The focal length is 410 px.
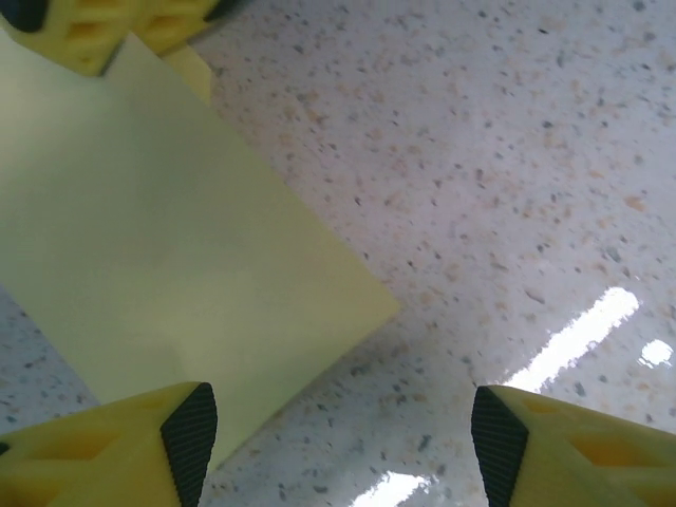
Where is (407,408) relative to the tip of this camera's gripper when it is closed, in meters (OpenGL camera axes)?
(0.019, -0.012, -0.030)

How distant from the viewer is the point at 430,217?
4.94 inches

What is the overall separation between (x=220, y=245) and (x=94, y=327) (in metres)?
0.05

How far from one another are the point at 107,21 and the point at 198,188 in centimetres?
4.8

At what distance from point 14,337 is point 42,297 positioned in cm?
1.6

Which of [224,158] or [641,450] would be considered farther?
[224,158]

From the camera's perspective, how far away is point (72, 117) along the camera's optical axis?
12.7 centimetres

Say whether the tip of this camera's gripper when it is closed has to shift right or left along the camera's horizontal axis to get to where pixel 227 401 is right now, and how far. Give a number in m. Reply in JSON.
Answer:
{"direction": "left", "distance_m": 0.035}

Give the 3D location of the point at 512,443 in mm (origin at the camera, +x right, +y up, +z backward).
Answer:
(31, -34, -73)

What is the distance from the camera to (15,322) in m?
0.13

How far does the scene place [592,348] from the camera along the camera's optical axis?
0.397 feet

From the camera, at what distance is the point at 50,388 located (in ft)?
0.42

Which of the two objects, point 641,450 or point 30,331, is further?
point 30,331

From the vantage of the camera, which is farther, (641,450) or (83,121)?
(83,121)

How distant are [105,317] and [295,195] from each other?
0.07 metres

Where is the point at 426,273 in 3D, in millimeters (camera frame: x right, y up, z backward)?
(27, -6, -125)

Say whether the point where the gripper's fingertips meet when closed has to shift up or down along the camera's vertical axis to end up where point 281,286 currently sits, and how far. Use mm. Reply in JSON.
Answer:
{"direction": "up", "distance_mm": 24}

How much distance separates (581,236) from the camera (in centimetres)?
12.3

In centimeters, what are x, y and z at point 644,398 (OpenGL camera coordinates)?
(9.0, -4.3, -11.9)

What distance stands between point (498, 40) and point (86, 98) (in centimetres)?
13.0

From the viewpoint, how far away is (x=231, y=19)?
0.13m

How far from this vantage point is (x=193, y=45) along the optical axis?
5.21 inches

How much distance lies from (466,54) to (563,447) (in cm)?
11.3

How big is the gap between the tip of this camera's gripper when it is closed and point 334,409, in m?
0.03

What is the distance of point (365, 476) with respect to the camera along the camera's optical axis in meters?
0.12
